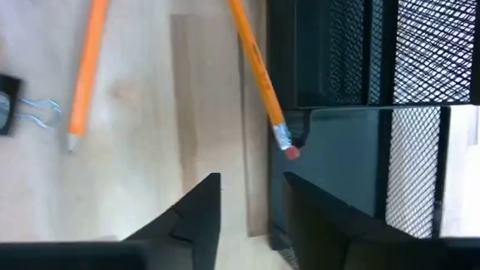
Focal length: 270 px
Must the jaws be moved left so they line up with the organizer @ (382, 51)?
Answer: nope
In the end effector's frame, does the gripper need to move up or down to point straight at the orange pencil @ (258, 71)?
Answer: up
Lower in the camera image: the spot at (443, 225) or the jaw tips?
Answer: the spot at (443, 225)
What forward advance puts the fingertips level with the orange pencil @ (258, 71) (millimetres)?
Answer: approx. 80 millimetres
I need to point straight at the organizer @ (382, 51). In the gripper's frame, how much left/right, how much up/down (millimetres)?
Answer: right 107 millimetres, then up 48 millimetres
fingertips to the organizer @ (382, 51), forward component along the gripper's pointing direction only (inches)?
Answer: approx. 4.9 inches
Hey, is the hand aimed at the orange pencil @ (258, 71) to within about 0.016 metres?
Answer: nope
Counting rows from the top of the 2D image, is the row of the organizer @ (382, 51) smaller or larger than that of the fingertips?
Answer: smaller
